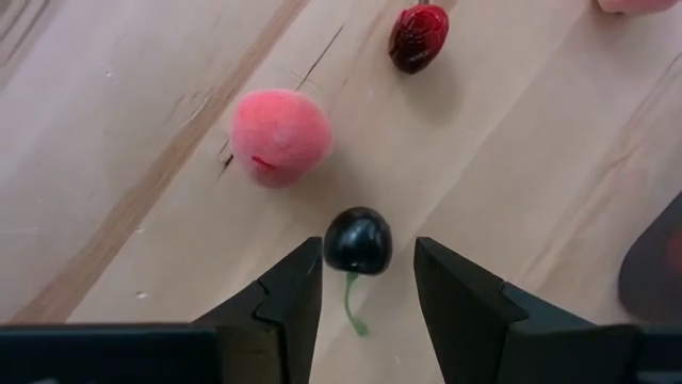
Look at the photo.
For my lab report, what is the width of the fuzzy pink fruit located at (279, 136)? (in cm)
The fuzzy pink fruit located at (279, 136): about 3.0 cm.

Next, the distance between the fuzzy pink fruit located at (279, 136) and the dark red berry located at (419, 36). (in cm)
Roughly 5.9 cm.

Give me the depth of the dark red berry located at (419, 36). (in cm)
I'd estimate 11.6 cm.

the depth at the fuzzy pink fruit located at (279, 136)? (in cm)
Maybe 10.2 cm.

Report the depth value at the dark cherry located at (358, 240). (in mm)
The depth is 120 mm.

